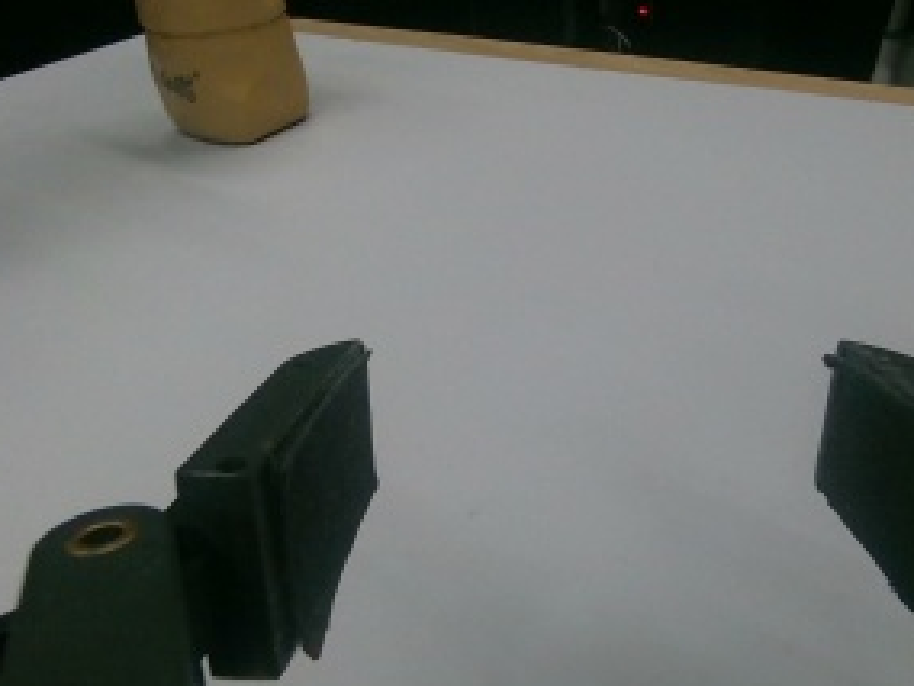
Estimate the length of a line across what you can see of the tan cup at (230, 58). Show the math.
Real size ≈ 7.7 cm
Edge pixels: (154, 78), (294, 43)
Apparent size = √((294 − 154)² + (78 − 43)²) = 144 px
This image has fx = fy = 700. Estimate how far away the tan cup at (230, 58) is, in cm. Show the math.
Depth = focal length × real size / apparent size = 700 × 7.7 / 144 = 37.4 cm
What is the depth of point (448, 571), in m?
0.163
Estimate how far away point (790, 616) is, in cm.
14.8
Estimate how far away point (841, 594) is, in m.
0.152
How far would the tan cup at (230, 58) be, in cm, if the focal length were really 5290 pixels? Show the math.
Depth = focal length × real size / apparent size = 5290 × 7.7 / 144 = 282.9 cm
